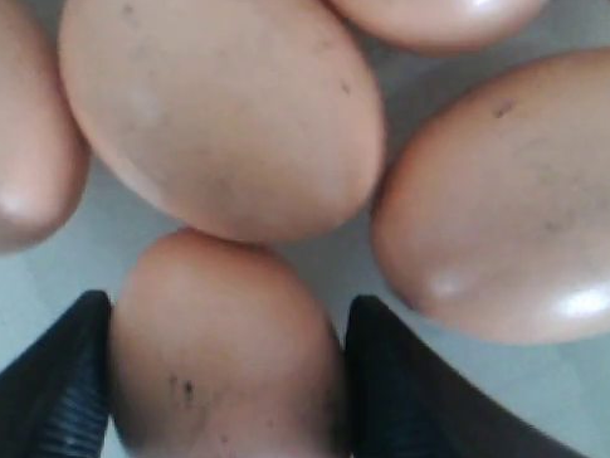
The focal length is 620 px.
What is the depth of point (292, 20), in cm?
8.4
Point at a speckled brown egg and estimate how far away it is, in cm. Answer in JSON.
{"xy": [507, 235], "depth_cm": 8.5}
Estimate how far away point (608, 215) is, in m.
0.083
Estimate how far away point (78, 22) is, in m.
0.087
